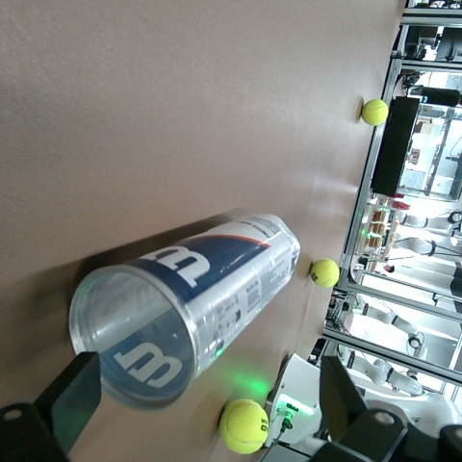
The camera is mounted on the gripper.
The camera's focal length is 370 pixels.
### How deep is the tennis ball at (244,423) relative to the fingertips, in the gripper's pointing direction? I need it in inches.
11.8 inches.

### How deep is the can relative to the fingertips, in the gripper's pointing direction? I need it in inches.
1.5 inches.

### Is the can left or right of the robot hand?
Left.

### Operator here: in the gripper camera, should I jog up or down to aim at the can?
Up.

### Give me the in-plane correction for aiming the gripper at the tennis ball at (244,423). I need it in inches.
0.9 inches to the right, 8.3 inches down.

